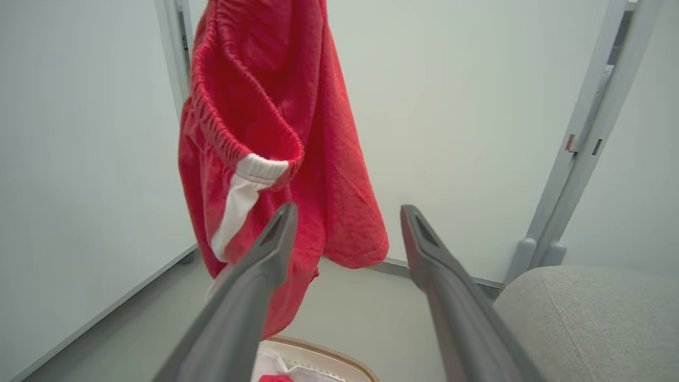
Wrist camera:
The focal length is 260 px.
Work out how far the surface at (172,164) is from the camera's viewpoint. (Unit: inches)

About 27.8 inches from the camera.

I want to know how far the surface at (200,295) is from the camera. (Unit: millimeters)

777 millimeters or so.

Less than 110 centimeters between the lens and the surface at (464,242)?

yes

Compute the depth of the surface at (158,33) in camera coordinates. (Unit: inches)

Depth: 23.9 inches.

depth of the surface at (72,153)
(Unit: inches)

Looks like 19.2 inches.

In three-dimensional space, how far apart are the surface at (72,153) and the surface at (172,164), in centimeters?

23.0 centimeters

